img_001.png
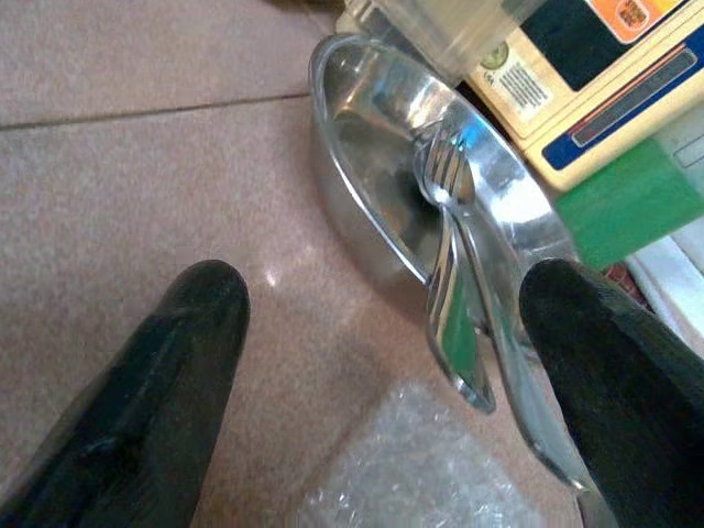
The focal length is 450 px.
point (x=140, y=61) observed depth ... 142 millimetres
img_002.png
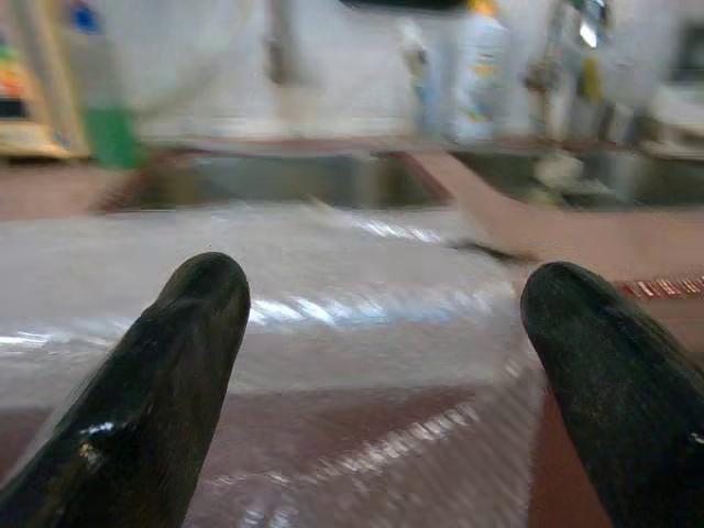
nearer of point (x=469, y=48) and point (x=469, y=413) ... point (x=469, y=413)
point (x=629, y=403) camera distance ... 66 millimetres
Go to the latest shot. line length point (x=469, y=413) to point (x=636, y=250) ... 240 millimetres
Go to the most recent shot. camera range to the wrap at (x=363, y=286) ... 330 millimetres
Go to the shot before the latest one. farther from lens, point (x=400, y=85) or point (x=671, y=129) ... point (x=671, y=129)
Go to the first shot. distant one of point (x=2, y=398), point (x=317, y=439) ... point (x=317, y=439)
